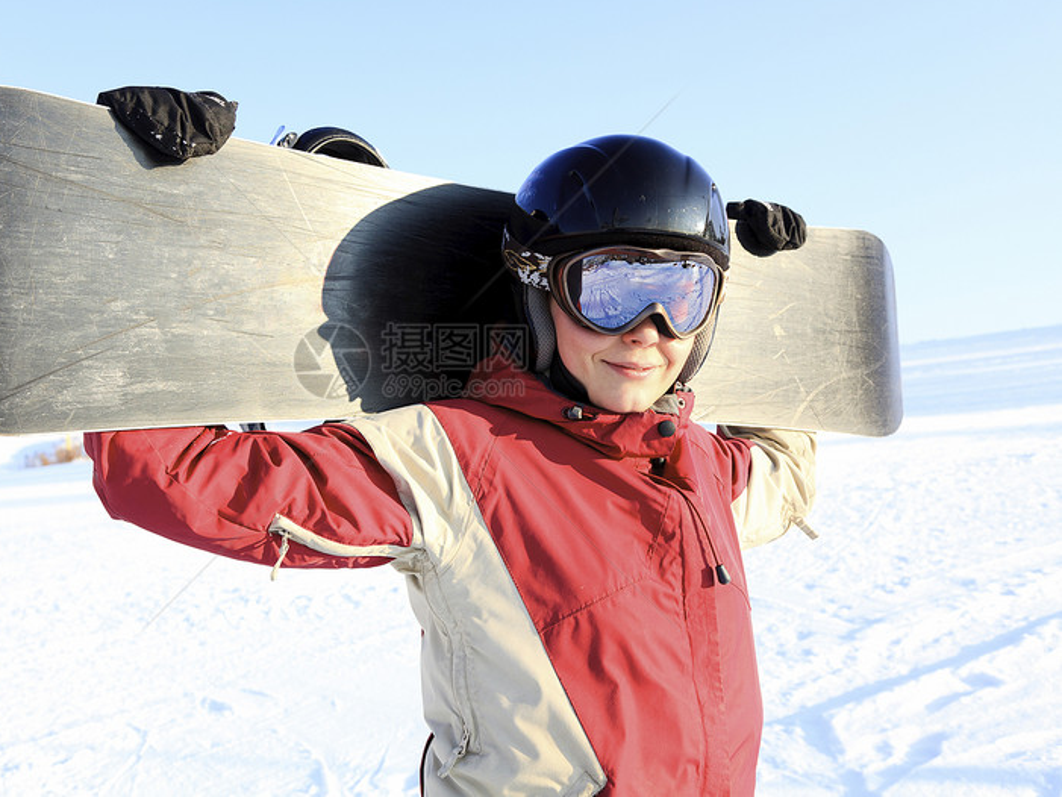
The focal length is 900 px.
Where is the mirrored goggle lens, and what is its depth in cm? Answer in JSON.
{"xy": [640, 291], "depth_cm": 95.4}
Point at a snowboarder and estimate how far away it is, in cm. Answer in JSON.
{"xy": [540, 500], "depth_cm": 87.2}
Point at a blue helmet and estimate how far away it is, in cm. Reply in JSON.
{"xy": [621, 200], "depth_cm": 96.9}
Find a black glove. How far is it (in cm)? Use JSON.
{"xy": [173, 118], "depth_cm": 88.4}
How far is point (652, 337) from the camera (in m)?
0.949
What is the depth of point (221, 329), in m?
0.966
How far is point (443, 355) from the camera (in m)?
1.101
